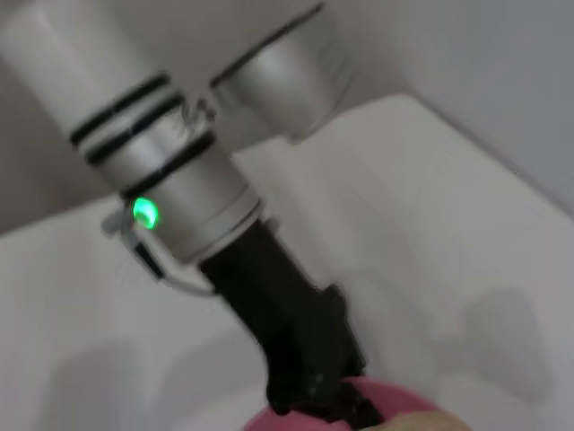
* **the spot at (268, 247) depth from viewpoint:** 29.9 cm.
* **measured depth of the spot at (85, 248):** 59.7 cm.
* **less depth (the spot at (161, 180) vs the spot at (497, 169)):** The spot at (161, 180).
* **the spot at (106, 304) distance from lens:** 52.7 cm.
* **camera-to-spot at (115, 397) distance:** 44.8 cm.
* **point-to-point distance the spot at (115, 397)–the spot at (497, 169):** 42.3 cm.
